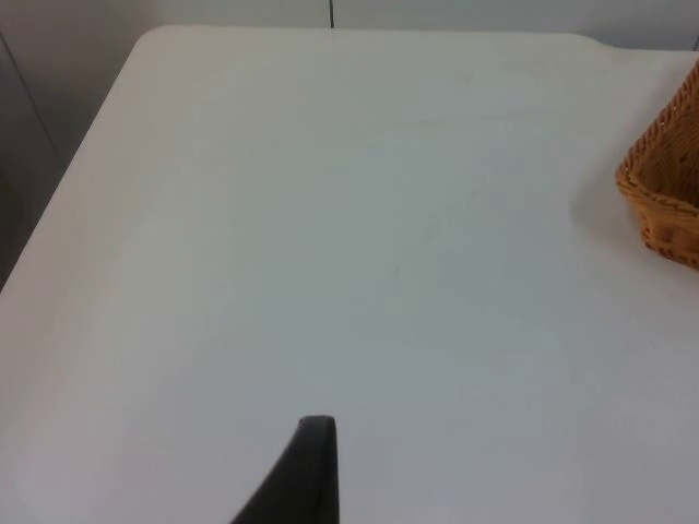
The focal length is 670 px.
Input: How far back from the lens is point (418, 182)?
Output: About 58.8 cm from the camera.
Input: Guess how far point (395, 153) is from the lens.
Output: 61.6 cm.
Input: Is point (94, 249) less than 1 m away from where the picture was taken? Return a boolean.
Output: True
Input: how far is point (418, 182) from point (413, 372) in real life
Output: I get 19.8 cm.
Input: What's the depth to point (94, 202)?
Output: Point (94, 202) sits about 57.9 cm away.
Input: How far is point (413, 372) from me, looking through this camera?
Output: Approximately 45.8 cm.
